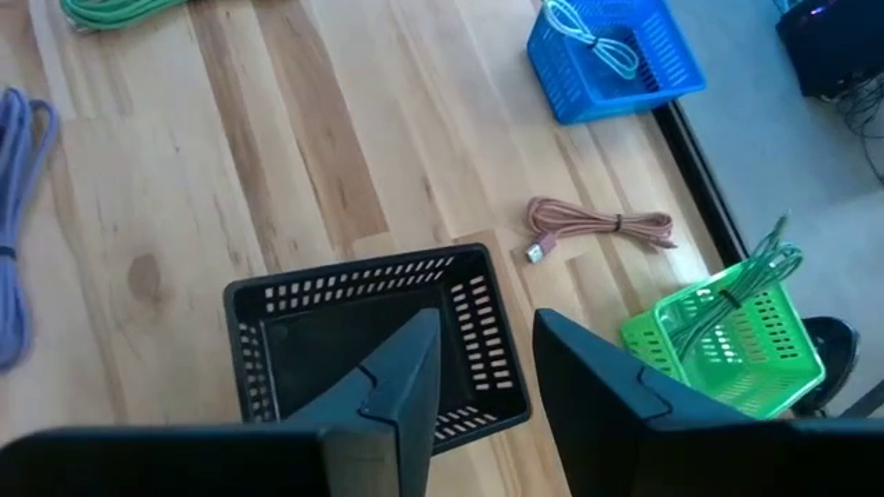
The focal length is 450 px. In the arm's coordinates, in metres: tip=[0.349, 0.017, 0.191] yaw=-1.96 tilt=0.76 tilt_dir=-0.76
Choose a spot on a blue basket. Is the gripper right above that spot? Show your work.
Blue basket: at (562, 62)
Going straight down, the gripper lands at: (364, 375)
Offset right in the image ≈ 0.148 m
Offset up in the image ≈ 0.262 m
Image right, in the arm's axes = (cos(yaw), sin(yaw)) = (cos(-1.96), sin(-1.96)) = (-0.379, -0.925)
Image up, in the arm's axes = (-sin(yaw), cos(yaw)) = (0.925, -0.379)
Move = offset right × image right + offset up × image up = 0.148 × (-0.379, -0.925) + 0.262 × (0.925, -0.379) = (0.186, -0.236) m
Goal = tip + move = (0.349, 0.017) + (0.186, -0.236) = (0.535, -0.219) m
Length of the move = √(0.186² + (-0.236)²) = 0.300 m
Lined up (within 0.02 m)? 0.300 ≥ 0.02, so no
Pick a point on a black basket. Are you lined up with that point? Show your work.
Black basket: at (311, 316)
Going straight down, the gripper lands at: (364, 375)
Offset right in the image ≈ -0.037 m
Offset up in the image ≈ 0.036 m
Image right, in the arm's axes = (cos(yaw), sin(yaw)) = (cos(-1.96), sin(-1.96)) = (-0.379, -0.925)
Image up, in the arm's axes = (-sin(yaw), cos(yaw)) = (0.925, -0.379)
Move = offset right × image right + offset up × image up = -0.037 × (-0.379, -0.925) + 0.036 × (0.925, -0.379) = (0.047, 0.021) m
Goal = tip + move = (0.349, 0.017) + (0.047, 0.021) = (0.396, 0.038) m
Length of the move = √(0.047² + 0.021²) = 0.051 m
Lined up (within 0.02 m)? 0.051 ≥ 0.02, so no
